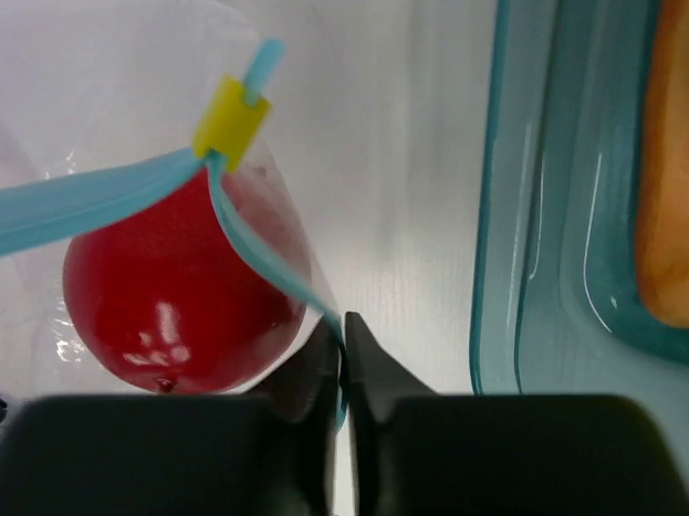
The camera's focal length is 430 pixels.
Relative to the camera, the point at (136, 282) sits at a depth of 11.3 centimetres.
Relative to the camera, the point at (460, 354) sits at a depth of 22.6 centimetres.
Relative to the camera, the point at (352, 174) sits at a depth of 22.0 centimetres.
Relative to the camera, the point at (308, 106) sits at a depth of 21.9 centimetres.
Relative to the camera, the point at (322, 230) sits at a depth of 23.7 centimetres.
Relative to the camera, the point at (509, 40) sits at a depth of 10.4 centimetres.
